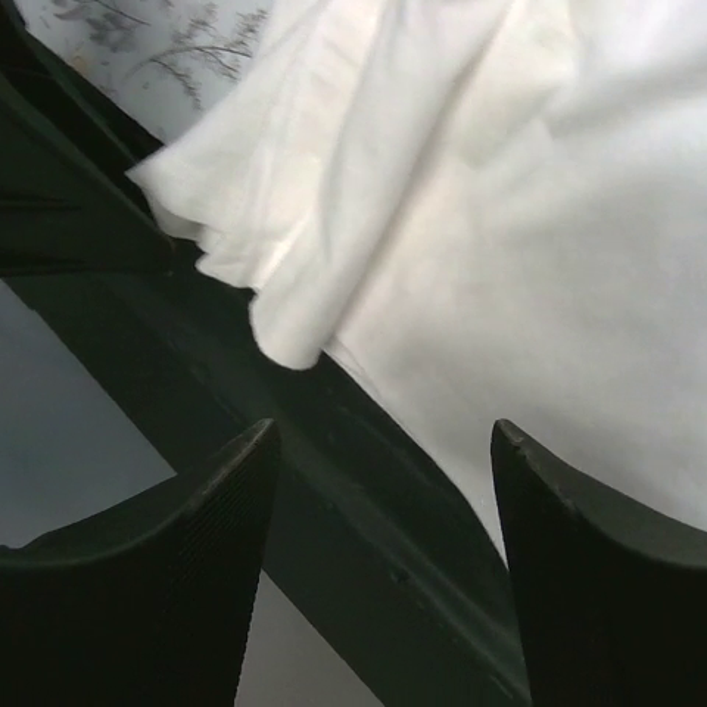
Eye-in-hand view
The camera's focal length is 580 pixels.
- the white cloth at (563, 217) left/right of gripper: Right.
- the white cloth at (563, 217) offset from the jaw tips along pointing direction: 5 centimetres.
